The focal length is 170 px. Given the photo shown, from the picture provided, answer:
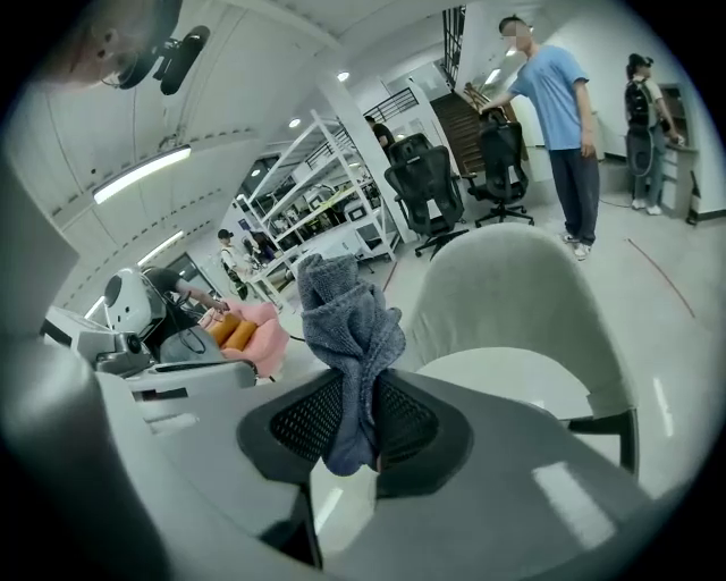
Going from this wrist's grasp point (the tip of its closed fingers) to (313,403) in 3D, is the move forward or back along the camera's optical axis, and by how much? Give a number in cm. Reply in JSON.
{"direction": "back", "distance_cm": 3.1}

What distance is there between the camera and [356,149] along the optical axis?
6.125 ft

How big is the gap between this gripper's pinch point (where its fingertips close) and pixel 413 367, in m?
0.34

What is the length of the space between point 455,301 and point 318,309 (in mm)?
316

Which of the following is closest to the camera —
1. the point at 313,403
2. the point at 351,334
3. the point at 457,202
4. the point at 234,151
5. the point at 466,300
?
the point at 313,403

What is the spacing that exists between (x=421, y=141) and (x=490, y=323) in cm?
129.1

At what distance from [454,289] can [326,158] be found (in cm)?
201.5

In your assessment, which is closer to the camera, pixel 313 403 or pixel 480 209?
pixel 313 403

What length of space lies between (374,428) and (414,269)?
5.808 ft

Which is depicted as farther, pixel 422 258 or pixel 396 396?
pixel 422 258

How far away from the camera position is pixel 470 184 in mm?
1463

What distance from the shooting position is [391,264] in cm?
207.7

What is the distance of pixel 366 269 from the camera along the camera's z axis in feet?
7.67

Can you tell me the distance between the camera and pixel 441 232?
55.05 inches

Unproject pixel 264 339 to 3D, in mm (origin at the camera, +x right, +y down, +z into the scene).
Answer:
(-741, 424, 1212)

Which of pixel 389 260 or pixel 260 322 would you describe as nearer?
pixel 260 322

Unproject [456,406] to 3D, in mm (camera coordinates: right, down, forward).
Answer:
(39, 49, 56)

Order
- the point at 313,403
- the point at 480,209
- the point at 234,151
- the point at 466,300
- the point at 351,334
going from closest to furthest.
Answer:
the point at 313,403, the point at 351,334, the point at 466,300, the point at 480,209, the point at 234,151

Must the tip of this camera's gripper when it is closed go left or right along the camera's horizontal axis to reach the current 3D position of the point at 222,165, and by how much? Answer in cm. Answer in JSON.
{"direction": "left", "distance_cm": 241.2}

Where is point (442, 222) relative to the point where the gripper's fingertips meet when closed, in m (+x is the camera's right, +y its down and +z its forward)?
(0.708, -0.583, 1.218)

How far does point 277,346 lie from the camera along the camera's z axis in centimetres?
126.2

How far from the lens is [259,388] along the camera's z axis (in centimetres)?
7.0

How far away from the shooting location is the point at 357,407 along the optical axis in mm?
98

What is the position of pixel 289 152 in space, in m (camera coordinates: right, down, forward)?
(-0.848, -1.614, 1.696)

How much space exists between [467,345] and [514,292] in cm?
17.2

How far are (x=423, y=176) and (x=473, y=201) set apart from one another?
3.422ft

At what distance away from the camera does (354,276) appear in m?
0.10
